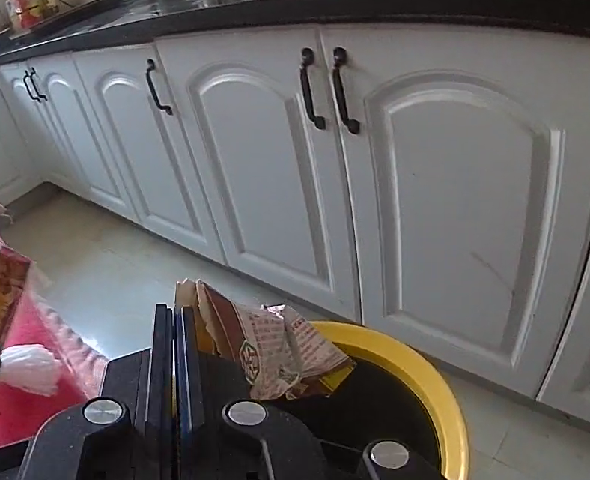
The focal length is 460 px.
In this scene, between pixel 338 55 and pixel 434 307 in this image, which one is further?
pixel 434 307

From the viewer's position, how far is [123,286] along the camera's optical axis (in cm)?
133.7

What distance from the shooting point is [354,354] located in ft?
1.327

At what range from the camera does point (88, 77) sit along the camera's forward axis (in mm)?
1062

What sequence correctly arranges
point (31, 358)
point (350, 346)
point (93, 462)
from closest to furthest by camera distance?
point (93, 462) → point (31, 358) → point (350, 346)

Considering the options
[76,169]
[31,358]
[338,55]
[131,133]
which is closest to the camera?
[31,358]

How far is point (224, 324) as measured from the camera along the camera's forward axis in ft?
0.475

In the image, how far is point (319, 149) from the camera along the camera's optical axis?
727 mm

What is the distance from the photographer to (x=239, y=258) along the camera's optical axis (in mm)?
1112

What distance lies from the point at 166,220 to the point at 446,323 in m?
0.818

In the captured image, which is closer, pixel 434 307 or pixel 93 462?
pixel 93 462

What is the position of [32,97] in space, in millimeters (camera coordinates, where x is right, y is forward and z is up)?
(-903, 1364, 502)

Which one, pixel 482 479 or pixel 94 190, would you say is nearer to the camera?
pixel 482 479

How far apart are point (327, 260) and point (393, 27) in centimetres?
48.5

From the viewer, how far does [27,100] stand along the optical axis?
4.770 ft

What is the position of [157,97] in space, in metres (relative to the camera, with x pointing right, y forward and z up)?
(-0.286, 0.916, 0.306)

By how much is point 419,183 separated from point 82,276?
1.188m

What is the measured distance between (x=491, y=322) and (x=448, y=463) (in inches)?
17.90

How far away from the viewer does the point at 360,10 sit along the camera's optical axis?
50.7 centimetres

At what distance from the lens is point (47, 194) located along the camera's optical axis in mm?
1875

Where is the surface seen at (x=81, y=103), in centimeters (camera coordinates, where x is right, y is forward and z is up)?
(-60.4, 118.3, 39.6)

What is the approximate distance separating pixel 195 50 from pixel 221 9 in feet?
0.461

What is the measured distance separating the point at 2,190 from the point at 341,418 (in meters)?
1.864
